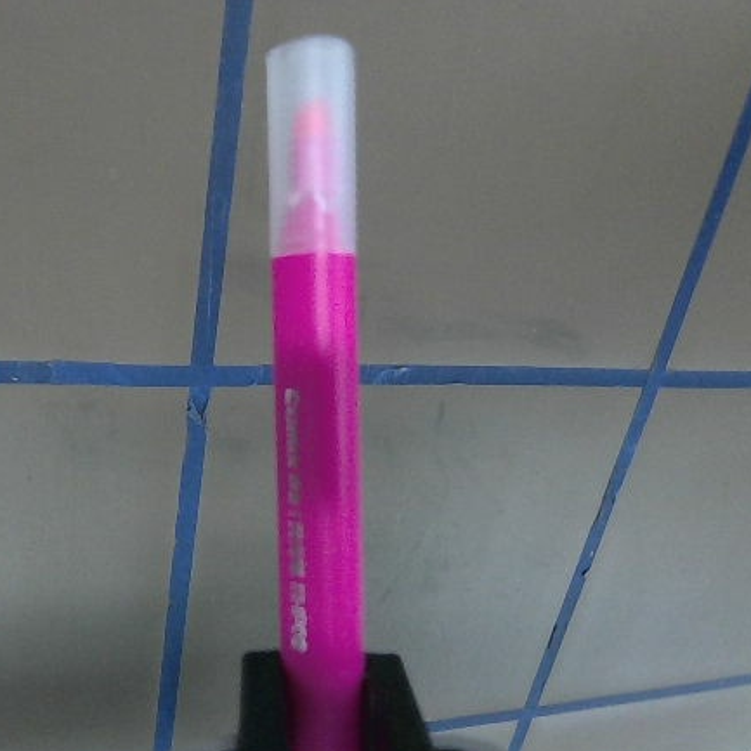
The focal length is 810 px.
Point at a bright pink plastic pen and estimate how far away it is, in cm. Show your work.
Position in the image: (311, 73)
Edge pixels: (277, 420), (358, 419)
Size in the image = √((358 - 277)² + (420 - 419)²) = 81 px
Real size ≈ 1.4 cm
Depth = focal length · real size / size in the image = 810 · 1.4 / 81 = 14.0 cm
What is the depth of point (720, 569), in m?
0.505
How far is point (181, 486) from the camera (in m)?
0.370
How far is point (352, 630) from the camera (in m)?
0.141
